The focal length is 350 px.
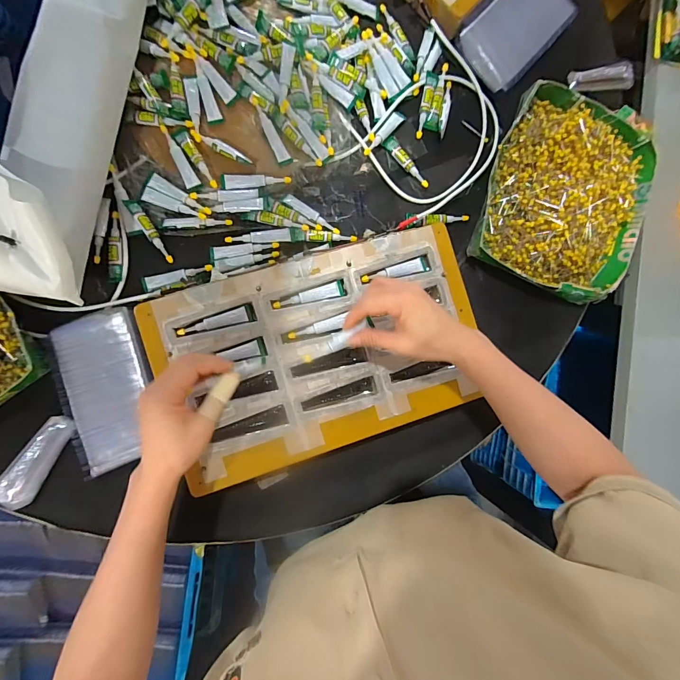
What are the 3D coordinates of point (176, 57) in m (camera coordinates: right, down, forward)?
(-0.200, -0.347, 0.435)

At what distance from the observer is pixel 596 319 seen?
2.230ft

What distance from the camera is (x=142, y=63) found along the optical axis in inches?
16.97

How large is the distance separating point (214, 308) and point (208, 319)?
1.4 centimetres

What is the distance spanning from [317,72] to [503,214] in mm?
305

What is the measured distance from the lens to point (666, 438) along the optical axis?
1.803ft

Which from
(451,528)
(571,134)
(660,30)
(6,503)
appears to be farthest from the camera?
(660,30)

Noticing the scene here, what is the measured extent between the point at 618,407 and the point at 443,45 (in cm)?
57.6

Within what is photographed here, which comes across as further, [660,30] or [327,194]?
[660,30]

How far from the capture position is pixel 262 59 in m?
0.443

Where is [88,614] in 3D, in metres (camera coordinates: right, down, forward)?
(-0.214, 0.233, 0.301)

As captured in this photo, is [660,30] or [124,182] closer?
[124,182]

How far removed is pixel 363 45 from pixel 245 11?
6.18 inches

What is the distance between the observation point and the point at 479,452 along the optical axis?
1047 millimetres

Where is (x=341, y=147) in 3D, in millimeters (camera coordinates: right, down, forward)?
(2, -255, 470)

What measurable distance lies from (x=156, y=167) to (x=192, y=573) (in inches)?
23.72

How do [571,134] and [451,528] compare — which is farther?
[571,134]

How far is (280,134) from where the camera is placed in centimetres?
45.2

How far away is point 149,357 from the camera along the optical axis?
1.299ft

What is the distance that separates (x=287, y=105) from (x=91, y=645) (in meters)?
0.583

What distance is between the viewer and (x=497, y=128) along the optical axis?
49.3 cm

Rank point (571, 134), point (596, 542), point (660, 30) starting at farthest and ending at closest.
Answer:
point (660, 30), point (571, 134), point (596, 542)

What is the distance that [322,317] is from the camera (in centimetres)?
42.5
